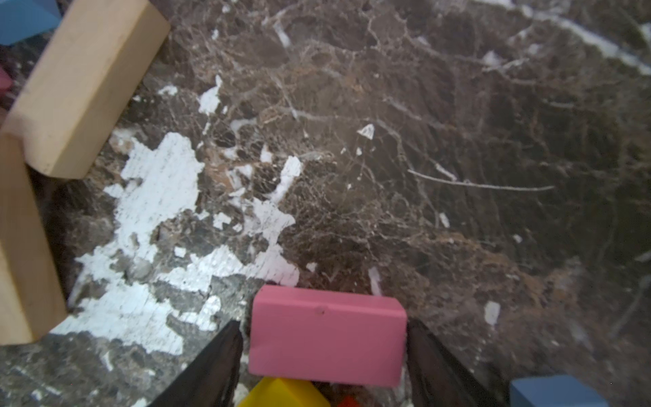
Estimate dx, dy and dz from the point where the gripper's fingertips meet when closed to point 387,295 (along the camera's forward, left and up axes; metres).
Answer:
(0.008, -0.029, 0.012)

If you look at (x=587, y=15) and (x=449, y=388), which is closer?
(x=449, y=388)

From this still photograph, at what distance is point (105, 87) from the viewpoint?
9.0cm

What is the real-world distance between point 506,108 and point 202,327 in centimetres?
16.5

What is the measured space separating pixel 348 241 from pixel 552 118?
4.16 inches

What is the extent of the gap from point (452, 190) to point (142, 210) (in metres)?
0.14

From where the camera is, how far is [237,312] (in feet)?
0.34

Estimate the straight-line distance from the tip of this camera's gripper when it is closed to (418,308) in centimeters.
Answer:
4.4

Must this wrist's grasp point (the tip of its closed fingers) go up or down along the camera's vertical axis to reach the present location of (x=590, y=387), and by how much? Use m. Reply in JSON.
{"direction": "down", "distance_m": 0.028}

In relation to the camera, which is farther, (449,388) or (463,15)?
(463,15)

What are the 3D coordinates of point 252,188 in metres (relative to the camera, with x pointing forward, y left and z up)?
(0.103, 0.032, 0.007)

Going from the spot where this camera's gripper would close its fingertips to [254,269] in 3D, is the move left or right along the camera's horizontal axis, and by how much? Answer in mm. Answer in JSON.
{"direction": "left", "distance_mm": 32}

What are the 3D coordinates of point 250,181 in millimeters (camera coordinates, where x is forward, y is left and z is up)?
(103, 33, 10)

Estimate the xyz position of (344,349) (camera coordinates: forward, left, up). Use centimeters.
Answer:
(8.9, -0.9, -5.3)

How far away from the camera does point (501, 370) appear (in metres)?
0.10

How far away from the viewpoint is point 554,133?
4.04 inches

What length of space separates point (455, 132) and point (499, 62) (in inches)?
1.39

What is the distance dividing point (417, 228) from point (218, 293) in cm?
9.4

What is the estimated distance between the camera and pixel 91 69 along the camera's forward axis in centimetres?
8.7

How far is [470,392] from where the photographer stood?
6.1cm

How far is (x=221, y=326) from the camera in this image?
0.10 meters

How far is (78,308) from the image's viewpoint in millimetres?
103

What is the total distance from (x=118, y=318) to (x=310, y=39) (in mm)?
146

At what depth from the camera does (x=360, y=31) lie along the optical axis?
102 millimetres
